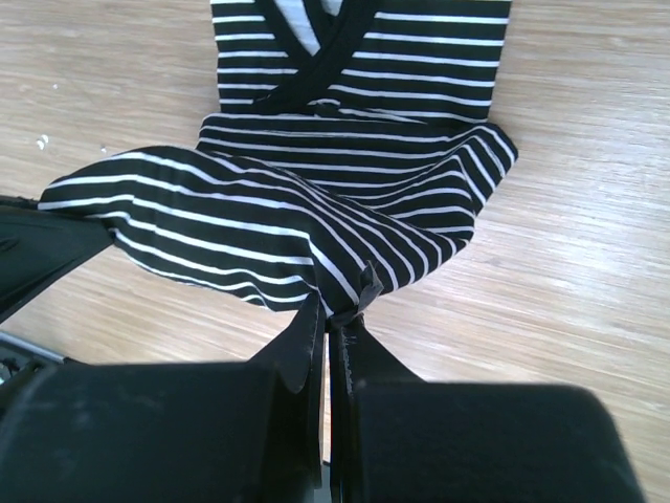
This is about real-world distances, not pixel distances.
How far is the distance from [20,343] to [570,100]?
635 millimetres

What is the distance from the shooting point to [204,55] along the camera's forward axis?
26.6 centimetres

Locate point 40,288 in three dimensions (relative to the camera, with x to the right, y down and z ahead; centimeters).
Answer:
(-12.8, 1.6, 17.5)

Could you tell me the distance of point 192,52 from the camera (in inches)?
10.57

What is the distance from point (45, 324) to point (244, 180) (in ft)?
1.49

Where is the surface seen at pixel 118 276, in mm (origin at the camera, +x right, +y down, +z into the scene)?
(-209, 24, 391)

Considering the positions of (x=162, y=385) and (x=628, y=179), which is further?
(x=628, y=179)

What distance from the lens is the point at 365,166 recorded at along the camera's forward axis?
0.23m

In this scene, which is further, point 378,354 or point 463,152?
point 463,152

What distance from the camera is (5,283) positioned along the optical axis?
16.7 centimetres

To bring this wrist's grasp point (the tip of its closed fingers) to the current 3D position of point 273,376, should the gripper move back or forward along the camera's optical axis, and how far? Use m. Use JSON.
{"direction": "back", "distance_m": 0.110}

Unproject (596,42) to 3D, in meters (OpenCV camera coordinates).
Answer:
(0.123, -0.099, 0.192)

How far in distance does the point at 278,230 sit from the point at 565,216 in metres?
0.17

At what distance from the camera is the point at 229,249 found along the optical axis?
156 mm

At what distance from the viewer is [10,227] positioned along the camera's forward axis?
16.3 centimetres

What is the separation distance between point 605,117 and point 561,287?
0.10 metres

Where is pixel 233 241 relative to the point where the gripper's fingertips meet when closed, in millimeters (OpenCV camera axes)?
(-36, -22, 6)

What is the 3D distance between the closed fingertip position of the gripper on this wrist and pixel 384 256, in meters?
0.03

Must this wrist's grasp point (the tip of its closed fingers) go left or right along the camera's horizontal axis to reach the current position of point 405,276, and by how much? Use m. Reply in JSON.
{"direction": "right", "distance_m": 0.030}

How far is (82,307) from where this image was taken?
1.430ft

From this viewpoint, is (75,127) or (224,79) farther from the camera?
(75,127)

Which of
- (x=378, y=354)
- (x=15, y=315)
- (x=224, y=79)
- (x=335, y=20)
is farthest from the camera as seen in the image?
(x=15, y=315)

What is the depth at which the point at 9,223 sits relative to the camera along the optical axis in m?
0.16

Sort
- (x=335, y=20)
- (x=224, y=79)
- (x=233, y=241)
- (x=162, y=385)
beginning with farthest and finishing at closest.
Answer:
(x=224, y=79)
(x=335, y=20)
(x=233, y=241)
(x=162, y=385)

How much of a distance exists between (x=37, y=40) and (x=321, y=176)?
0.26 metres

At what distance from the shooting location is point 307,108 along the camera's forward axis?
249 millimetres

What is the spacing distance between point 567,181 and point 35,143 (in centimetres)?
41.8
